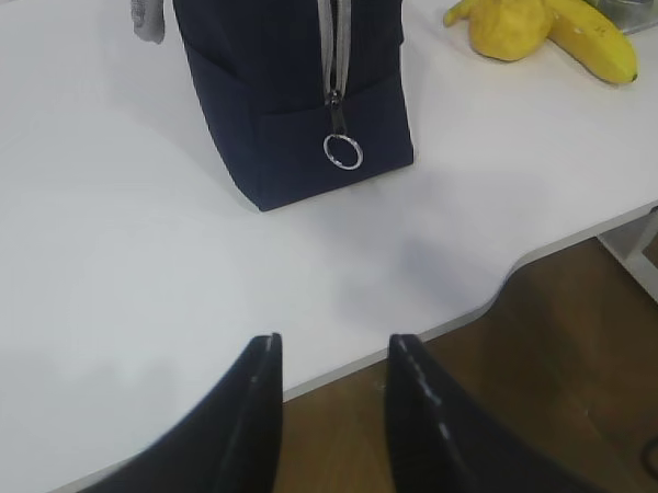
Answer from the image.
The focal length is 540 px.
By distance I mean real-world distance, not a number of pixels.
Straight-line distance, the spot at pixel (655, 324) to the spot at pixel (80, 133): 1078 mm.
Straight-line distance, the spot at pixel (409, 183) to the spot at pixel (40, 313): 295 mm.
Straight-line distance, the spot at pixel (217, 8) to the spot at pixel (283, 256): 177 mm.
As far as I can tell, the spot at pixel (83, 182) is 463 mm from the camera.
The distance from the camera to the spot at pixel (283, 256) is 405 mm.
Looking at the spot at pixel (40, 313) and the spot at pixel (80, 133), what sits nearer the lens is the spot at pixel (40, 313).
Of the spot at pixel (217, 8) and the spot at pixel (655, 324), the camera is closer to the spot at pixel (217, 8).
